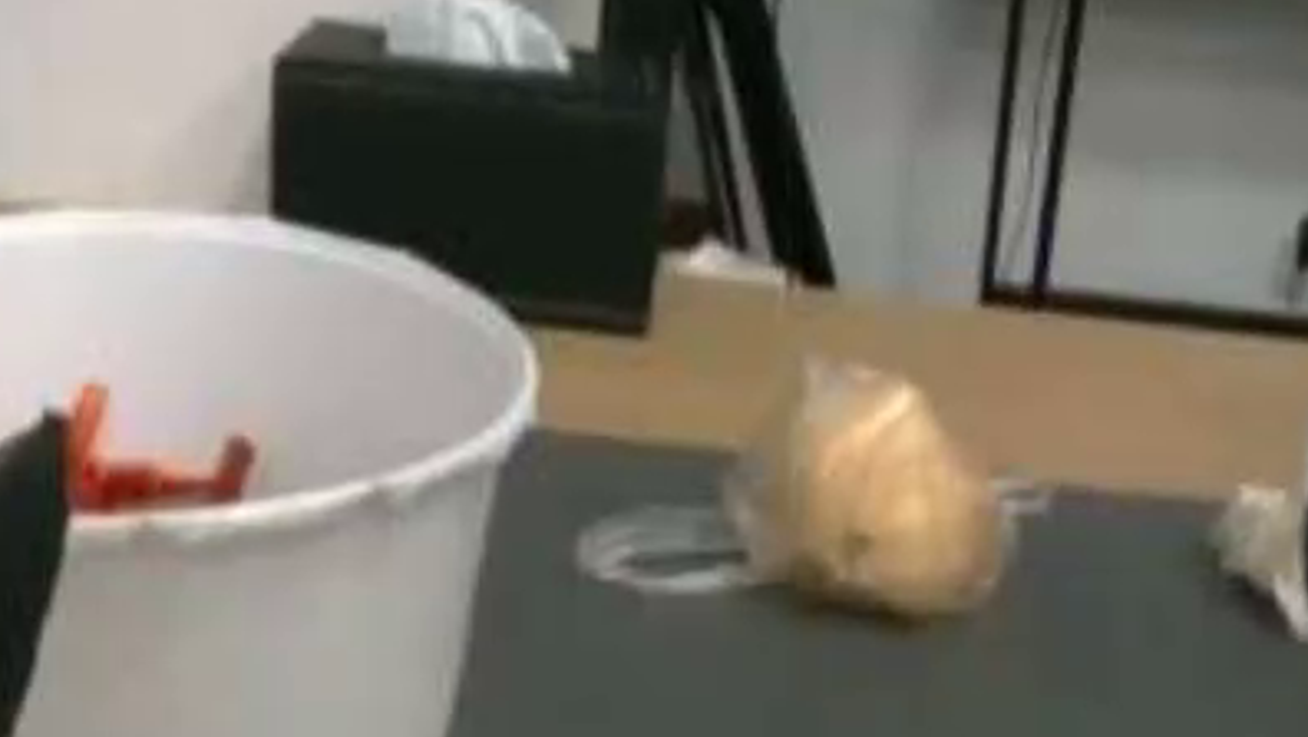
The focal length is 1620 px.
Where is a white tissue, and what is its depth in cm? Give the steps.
Position in the image: (454, 24)
Opposite edges: (391, 18), (559, 37)
Size in the image = sqrt((559 - 391)^2 + (37 - 18)^2) = 169 px
Actual size ≈ 8.9 cm
Depth = focal length * actual size / size in the image = 1620 * 8.9 / 169 = 85.3 cm
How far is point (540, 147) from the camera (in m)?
0.802
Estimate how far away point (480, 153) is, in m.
0.802
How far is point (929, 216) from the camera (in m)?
3.180
